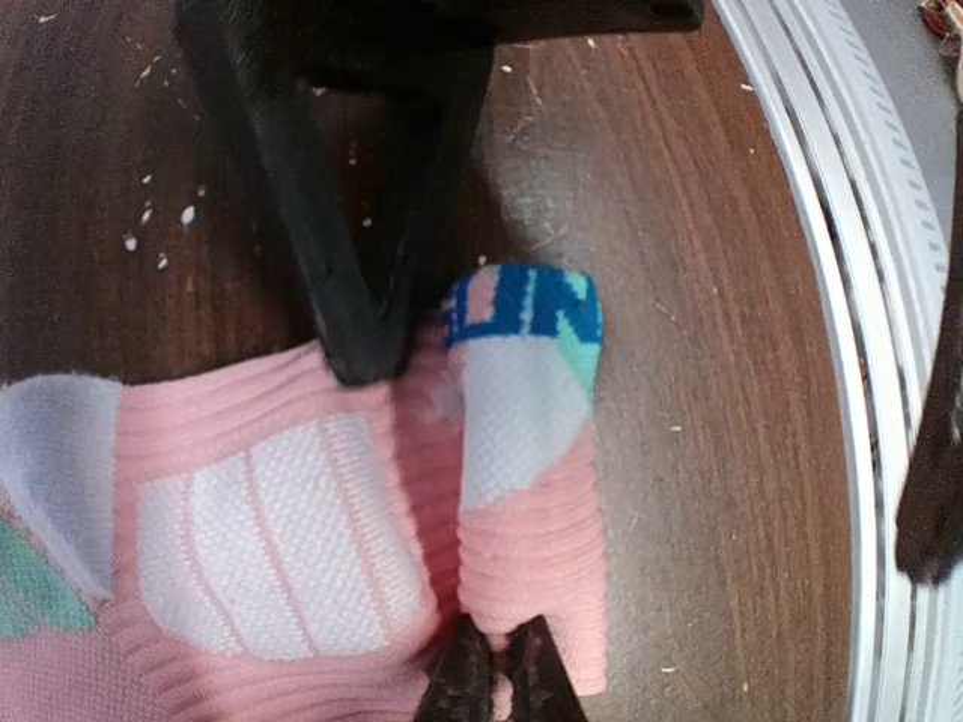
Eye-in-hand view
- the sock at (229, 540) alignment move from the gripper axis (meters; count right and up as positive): (-0.049, +0.026)
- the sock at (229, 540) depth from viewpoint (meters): 0.080
